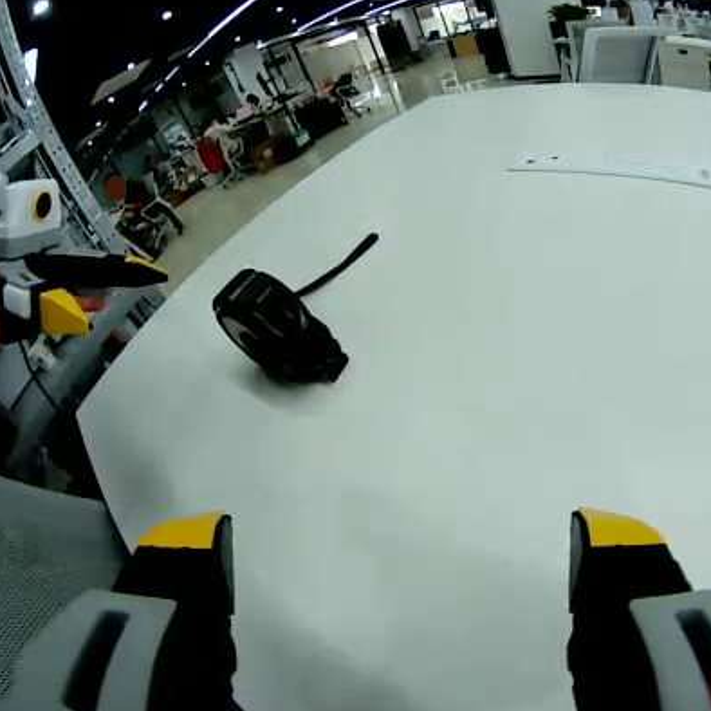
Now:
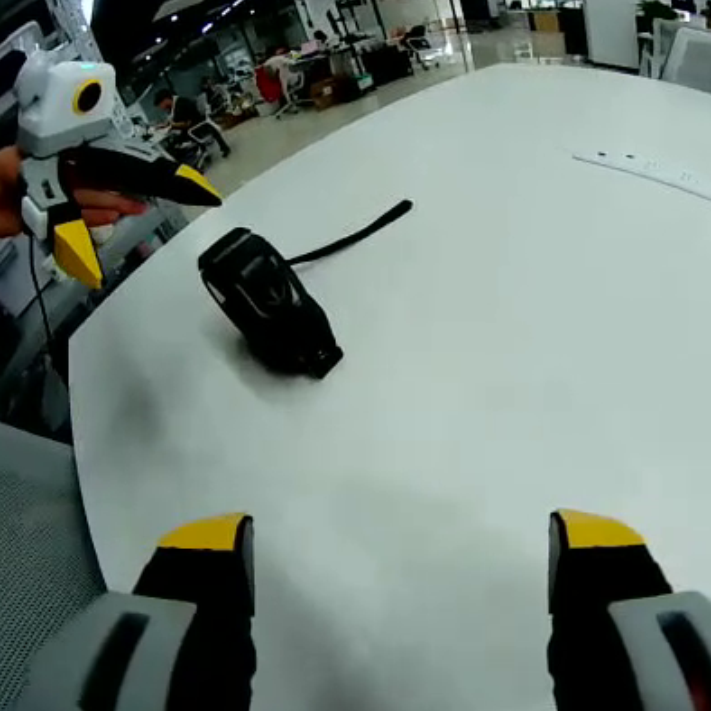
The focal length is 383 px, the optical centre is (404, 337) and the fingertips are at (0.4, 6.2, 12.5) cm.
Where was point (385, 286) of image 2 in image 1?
[369, 313]
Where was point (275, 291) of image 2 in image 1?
[288, 311]
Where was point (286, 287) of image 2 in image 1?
[296, 308]
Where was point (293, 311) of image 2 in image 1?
[301, 331]
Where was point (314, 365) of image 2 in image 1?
[328, 370]
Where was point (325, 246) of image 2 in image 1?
[308, 284]
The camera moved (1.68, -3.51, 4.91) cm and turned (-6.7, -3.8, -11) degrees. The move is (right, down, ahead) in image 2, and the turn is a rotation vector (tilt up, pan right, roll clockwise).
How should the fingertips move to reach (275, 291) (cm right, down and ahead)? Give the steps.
Same point in image 1: (288, 311)
Lens distortion: small
Corrected for the turn = (288, 311) rotated by (6.7, 3.8, 11) degrees = (325, 247)
Disparity in x = 325 - 275 = 50 px
Pixels from centre = 325 - 404 = -79 px
Depth = (focal length × move right - pixels from centre × move ahead) / disparity = (383 × 1.68 - (-79) × 4.91) / 50 = (643.44 - (-387.89)) / 50 = 1031.33 / 50 = 20.6 cm
Right of the camera ≈ -7.3 cm
Down from the camera ≈ -2.6 cm
Offset = (right, down, depth) - fingertips = (-7.3, -2.6, 20.6) - (0.4, 6.2, 12.5) = (-7.7, -8.8, 8.1) cm
Is that point where the fingertips would close? no
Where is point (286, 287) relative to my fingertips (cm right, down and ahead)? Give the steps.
Same point in image 1: (296, 308)
Lens distortion: small
Corrected for the turn = (296, 308) rotated by (6.7, 3.8, 11) degrees = (333, 246)
Disparity in x = 333 - 286 = 47 px
Pixels from centre = 333 - 404 = -71 px
Depth = (focal length × move right - pixels from centre × move ahead) / disparity = (383 × 1.68 - (-71) × 4.91) / 47 = (643.44 - (-348.61)) / 47 = 992.05 / 47 = 21.1 cm
Right of the camera ≈ -6.8 cm
Down from the camera ≈ -2.8 cm
Offset = (right, down, depth) - fingertips = (-6.8, -2.8, 21.1) - (0.4, 6.2, 12.5) = (-7.2, -9.0, 8.6) cm
Is that point where the fingertips would close? no
